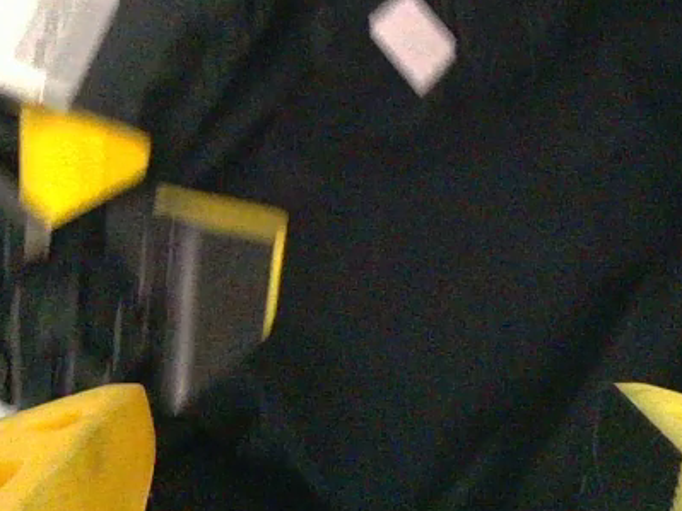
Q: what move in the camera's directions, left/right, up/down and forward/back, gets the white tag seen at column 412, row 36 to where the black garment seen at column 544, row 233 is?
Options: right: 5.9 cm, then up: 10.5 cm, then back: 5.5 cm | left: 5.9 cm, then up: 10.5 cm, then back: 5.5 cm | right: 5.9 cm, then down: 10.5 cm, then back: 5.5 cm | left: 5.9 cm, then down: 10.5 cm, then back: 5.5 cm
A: right: 5.9 cm, then down: 10.5 cm, then back: 5.5 cm
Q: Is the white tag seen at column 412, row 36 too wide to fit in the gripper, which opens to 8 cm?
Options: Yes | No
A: No
